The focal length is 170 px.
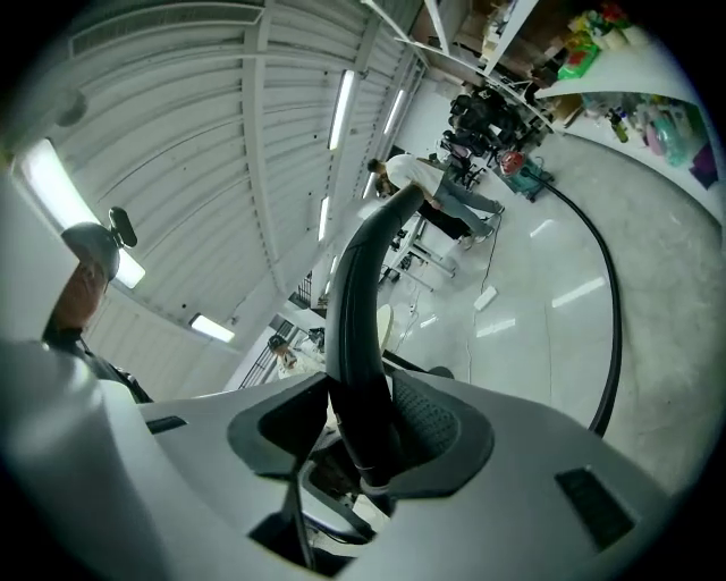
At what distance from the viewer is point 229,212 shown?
6.108ft

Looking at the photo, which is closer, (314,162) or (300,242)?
(314,162)

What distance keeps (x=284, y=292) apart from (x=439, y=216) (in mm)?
4119

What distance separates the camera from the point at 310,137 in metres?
2.28

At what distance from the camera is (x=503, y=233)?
1491mm

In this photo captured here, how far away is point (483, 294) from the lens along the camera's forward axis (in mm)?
1356

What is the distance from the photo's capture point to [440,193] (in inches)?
64.91

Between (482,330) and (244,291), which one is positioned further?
(244,291)

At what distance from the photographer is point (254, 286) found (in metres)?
3.31

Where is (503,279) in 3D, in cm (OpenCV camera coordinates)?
(123.4, -6.9, 123.2)

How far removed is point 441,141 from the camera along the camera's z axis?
270.8cm

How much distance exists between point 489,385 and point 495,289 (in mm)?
785

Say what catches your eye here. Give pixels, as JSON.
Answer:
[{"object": "tube", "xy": [357, 306]}]

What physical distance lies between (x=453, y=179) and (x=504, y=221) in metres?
2.27

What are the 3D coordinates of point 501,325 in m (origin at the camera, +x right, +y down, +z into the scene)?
(1.036, 0.273, 1.031)

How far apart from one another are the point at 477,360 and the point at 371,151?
581.1cm

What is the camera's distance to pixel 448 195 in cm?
165.8

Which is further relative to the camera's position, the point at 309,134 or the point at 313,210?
the point at 313,210
